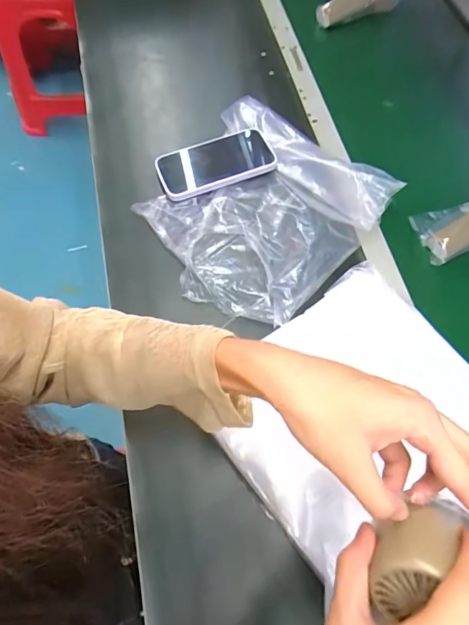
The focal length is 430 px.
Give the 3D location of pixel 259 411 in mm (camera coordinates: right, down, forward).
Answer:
(23, 89, 387)

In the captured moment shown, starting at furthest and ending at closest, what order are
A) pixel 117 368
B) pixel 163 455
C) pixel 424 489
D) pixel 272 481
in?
pixel 163 455, pixel 272 481, pixel 117 368, pixel 424 489

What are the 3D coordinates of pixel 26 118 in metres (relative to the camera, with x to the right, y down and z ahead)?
(-0.725, -0.675, 1.498)

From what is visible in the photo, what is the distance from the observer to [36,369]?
1.069 feet

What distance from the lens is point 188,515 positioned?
0.48 meters

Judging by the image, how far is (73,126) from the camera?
4.652 ft

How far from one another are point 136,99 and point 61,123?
99.3 centimetres

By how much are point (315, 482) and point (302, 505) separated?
0.074 feet

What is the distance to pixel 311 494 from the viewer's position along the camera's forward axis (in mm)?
365

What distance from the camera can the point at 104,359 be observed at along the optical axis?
1.070 ft

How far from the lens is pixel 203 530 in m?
0.48

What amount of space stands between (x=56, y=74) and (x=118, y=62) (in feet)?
4.03

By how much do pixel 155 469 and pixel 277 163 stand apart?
1.346 feet

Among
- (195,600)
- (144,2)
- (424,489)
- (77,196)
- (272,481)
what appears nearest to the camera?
(424,489)

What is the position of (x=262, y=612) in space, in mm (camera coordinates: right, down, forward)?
(28, 299, 429)

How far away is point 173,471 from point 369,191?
1.306 feet

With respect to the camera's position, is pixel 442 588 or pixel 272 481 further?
pixel 272 481

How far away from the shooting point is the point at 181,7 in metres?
0.77

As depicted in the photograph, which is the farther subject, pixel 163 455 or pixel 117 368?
pixel 163 455

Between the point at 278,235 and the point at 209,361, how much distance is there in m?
0.27

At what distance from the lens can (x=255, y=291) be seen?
1.620ft

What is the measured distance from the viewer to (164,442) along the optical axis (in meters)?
0.51

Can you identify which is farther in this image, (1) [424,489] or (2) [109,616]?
(2) [109,616]
